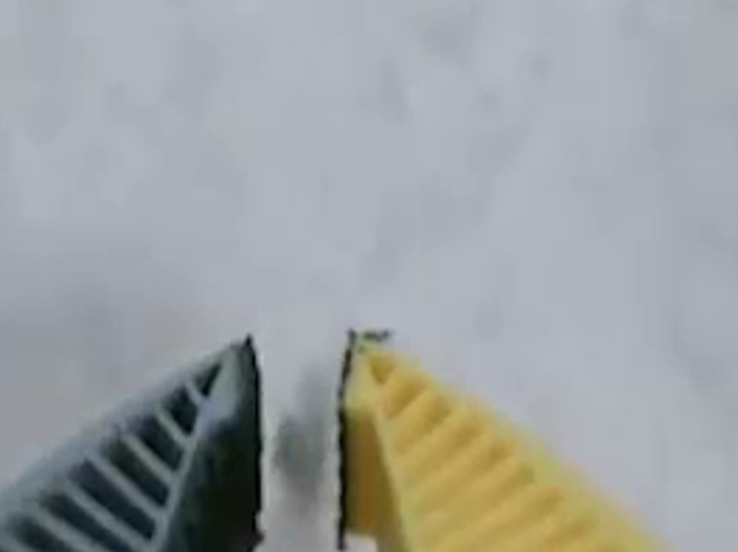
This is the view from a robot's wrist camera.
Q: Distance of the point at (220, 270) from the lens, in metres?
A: about 0.18 metres
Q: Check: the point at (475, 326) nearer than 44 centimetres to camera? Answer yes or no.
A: yes
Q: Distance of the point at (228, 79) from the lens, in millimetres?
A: about 187 millimetres
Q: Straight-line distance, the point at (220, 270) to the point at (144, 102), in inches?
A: about 1 inch
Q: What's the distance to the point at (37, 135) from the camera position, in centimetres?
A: about 18 centimetres
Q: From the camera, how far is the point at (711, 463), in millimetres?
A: about 170 millimetres
